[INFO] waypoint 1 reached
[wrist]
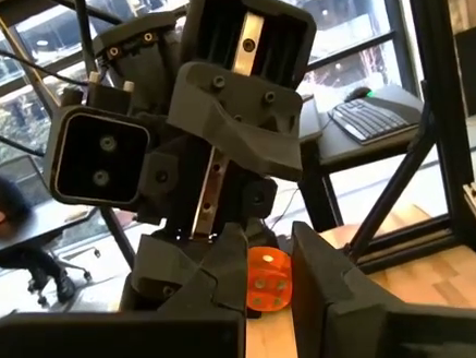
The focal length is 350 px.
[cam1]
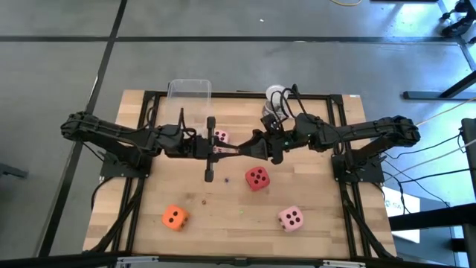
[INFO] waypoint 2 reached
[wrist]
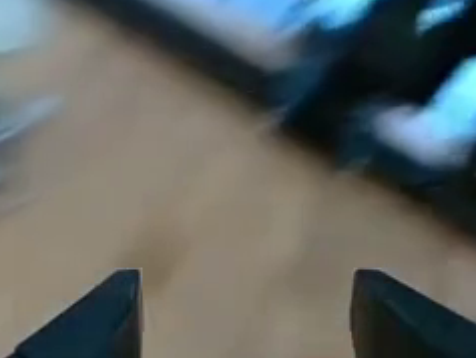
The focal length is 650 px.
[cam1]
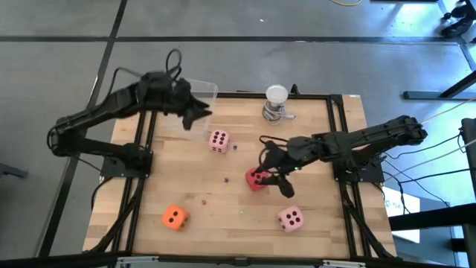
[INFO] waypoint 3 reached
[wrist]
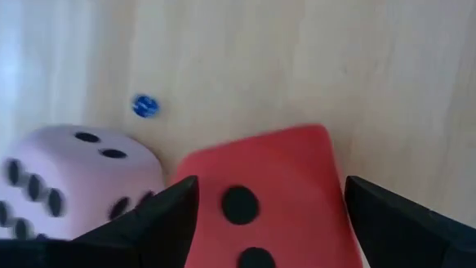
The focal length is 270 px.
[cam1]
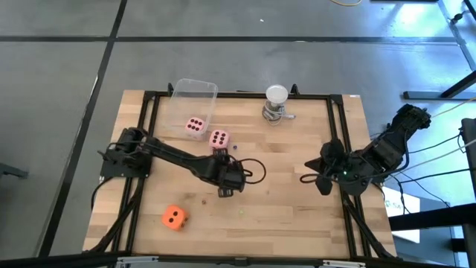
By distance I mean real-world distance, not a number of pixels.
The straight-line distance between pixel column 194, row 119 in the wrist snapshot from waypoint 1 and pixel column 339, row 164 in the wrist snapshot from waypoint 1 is 0.717 m.
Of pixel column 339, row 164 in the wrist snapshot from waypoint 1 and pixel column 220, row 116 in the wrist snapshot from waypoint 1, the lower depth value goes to pixel column 220, row 116 in the wrist snapshot from waypoint 1.
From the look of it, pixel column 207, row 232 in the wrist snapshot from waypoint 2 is 0.607 m from the camera.
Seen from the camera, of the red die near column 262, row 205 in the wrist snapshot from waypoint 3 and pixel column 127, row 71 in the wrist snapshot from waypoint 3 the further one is pixel column 127, row 71 in the wrist snapshot from waypoint 3.
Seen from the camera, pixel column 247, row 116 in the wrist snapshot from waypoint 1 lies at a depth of 0.184 m.
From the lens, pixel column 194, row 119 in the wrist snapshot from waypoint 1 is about 0.166 m away.
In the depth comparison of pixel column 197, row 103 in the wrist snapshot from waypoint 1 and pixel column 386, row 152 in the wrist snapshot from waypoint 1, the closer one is pixel column 197, row 103 in the wrist snapshot from waypoint 1.
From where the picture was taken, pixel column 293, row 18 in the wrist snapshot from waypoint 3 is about 0.187 m away.
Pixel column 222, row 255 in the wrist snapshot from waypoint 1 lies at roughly 0.083 m from the camera.
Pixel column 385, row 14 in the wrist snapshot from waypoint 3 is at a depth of 0.168 m.
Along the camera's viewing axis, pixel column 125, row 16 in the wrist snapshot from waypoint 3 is 0.233 m out.
